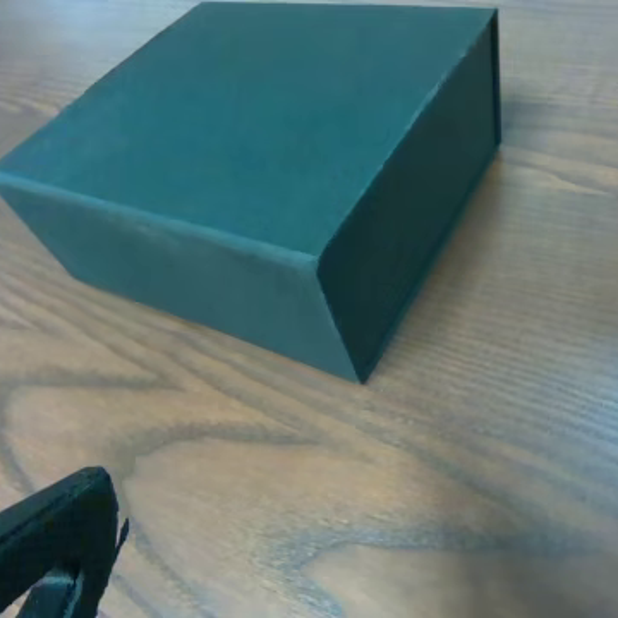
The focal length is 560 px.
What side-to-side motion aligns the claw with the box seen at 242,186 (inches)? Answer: Left by 2.2 inches.
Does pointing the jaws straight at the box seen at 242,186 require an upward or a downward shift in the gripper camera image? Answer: Up.
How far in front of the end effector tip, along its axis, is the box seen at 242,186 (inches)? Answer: 6.0 inches.
